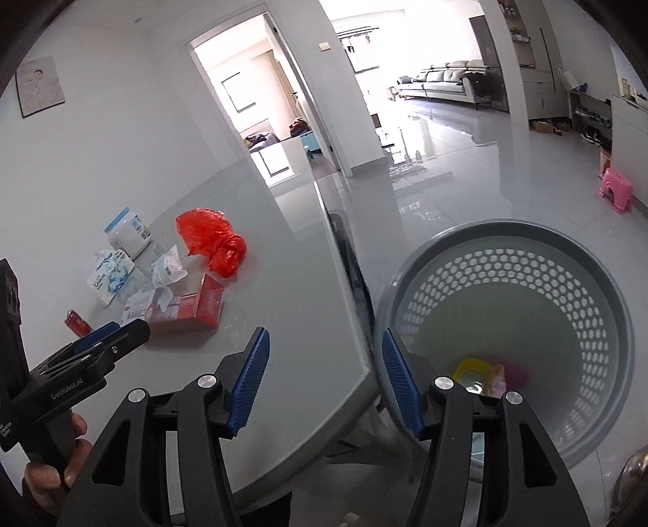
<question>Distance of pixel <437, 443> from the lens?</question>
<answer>Approx. 5.0cm</answer>
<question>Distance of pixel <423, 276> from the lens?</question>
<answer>Approx. 25.3cm</answer>
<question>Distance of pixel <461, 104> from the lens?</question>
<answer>Approx. 340.2cm</answer>
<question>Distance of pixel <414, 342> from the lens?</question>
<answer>Approx. 27.5cm</answer>
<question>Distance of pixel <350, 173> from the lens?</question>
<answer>Approx. 232.9cm</answer>
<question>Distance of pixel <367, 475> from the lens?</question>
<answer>Approx. 58.7cm</answer>
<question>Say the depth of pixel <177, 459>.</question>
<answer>Approx. 14.9cm</answer>
